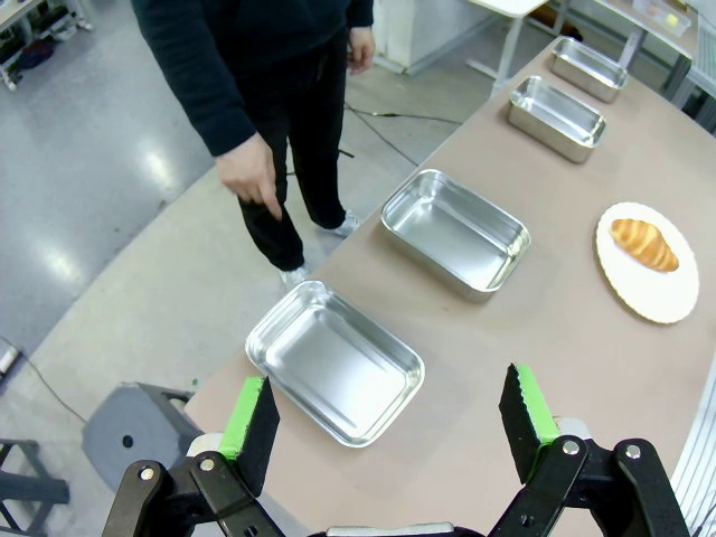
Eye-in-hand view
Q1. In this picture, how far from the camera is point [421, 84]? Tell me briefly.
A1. The depth is 2.07 m.

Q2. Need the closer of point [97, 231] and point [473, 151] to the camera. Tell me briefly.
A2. The closer one is point [473, 151].

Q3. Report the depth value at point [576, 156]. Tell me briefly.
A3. About 0.63 m from the camera.

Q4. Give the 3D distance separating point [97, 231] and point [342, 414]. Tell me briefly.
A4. It's about 1.77 m.

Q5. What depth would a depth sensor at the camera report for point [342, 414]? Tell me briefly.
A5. I'd say 0.46 m.

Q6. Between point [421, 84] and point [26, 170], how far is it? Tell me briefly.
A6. Straight line: 2.50 m.

